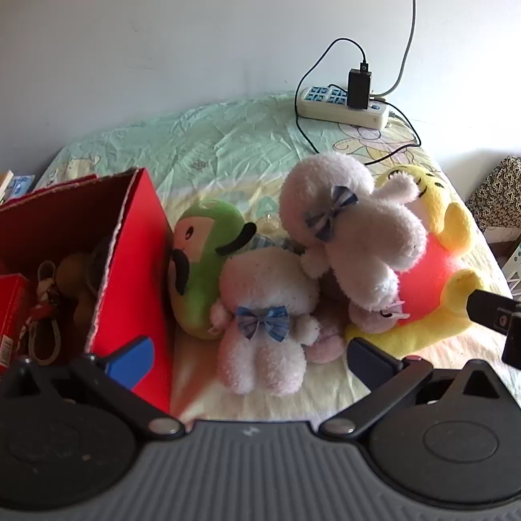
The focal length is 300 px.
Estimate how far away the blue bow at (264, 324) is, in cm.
22.6
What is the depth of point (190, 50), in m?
0.47
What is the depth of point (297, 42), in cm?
47.2
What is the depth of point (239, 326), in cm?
22.4
